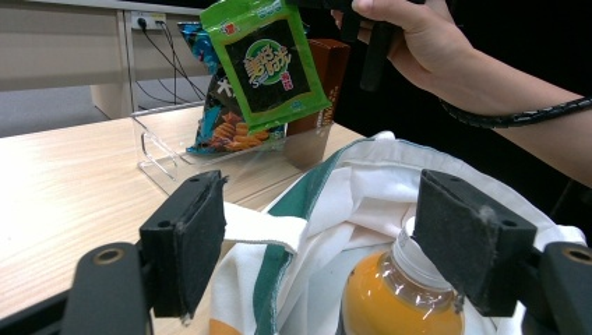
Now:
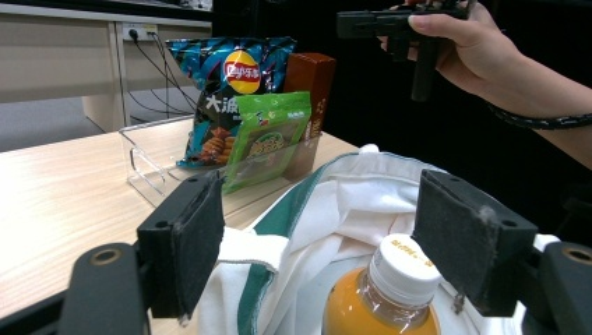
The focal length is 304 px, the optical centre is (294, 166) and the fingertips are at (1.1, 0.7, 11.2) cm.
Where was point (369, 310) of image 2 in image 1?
[391, 293]
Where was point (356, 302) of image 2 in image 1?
[377, 285]
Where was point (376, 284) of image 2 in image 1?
[400, 265]
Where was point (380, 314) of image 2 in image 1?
[403, 297]
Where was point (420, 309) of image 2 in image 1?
[445, 292]
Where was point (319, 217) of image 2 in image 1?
[332, 204]
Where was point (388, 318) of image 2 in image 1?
[412, 301]
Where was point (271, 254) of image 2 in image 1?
[290, 235]
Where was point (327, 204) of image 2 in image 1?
[340, 191]
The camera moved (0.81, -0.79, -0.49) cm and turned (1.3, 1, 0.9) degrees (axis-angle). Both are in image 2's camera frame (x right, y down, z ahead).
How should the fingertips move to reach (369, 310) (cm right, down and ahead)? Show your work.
Same point in image 1: (391, 293)
Lens distortion: small
Corrected for the turn = (391, 293) rotated by (-1.3, -1, -0.9) degrees = (388, 299)
Disparity in x = 388 − 369 = 19 px
Pixels from centre = 388 − 294 = 94 px
Depth = (focal length × move right − pixels from centre × move ahead) / disparity = (304 × 0.81 − 94 × (-0.49)) / 19 = (246.24 − (-46.06)) / 19 = 292.3 / 19 = 15.4 cm
Right of the camera = (x − centre x) × depth / focal length = (369 − 294) × 15.4 / 304 = 3.8 cm
Down from the camera = (y − centre y) × depth / focal length = (310 − 166) × 15.4 / 304 = 7.3 cm
Offset = (right, down, depth) − fingertips = (3.8, 7.3, 15.4) − (1.1, 0.7, 11.2) = (2.7, 6.6, 4.2) cm
Is that point where the fingertips would close? no
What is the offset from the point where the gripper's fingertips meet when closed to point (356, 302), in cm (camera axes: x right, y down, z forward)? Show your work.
Same point in image 1: (377, 285)
Lens distortion: small
Corrected for the turn = (377, 285) rotated by (-1.3, -1, -0.9) degrees = (374, 291)
Disparity in x = 374 − 356 = 18 px
Pixels from centre = 374 − 294 = 80 px
Depth = (focal length × move right − pixels from centre × move ahead) / disparity = (304 × 0.81 − 80 × (-0.49)) / 18 = (246.24 − (-39.2)) / 18 = 285.44 / 18 = 15.9 cm
Right of the camera = (x − centre x) × depth / focal length = (356 − 294) × 15.9 / 304 = 3.2 cm
Down from the camera = (y − centre y) × depth / focal length = (302 − 166) × 15.9 / 304 = 7.1 cm
Offset = (right, down, depth) − fingertips = (3.2, 7.1, 15.9) − (1.1, 0.7, 11.2) = (2.1, 6.4, 4.7) cm
Is that point where the fingertips would close? no
